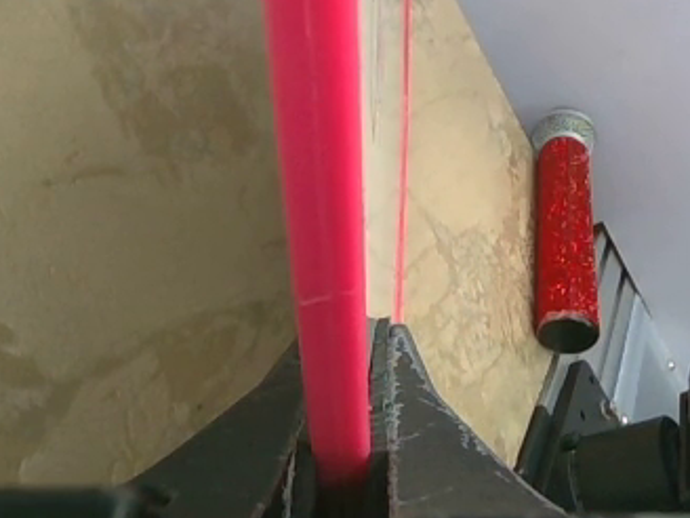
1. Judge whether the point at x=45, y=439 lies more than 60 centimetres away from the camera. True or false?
False
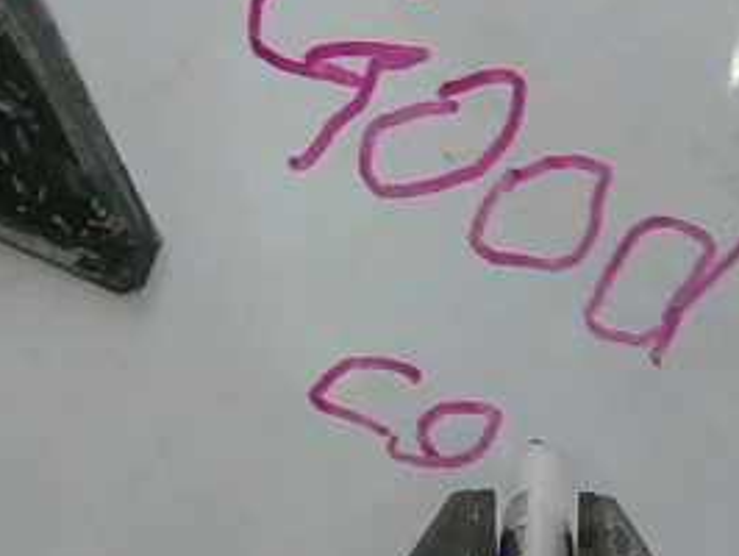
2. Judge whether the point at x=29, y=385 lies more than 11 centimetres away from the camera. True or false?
True
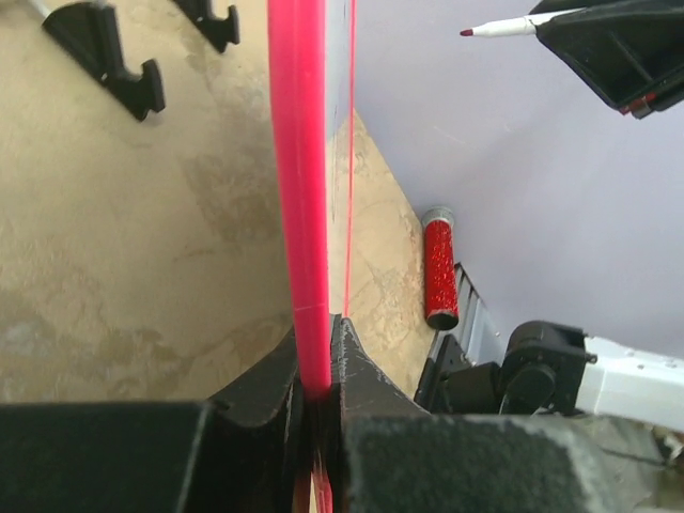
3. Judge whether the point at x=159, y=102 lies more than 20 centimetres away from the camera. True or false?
True
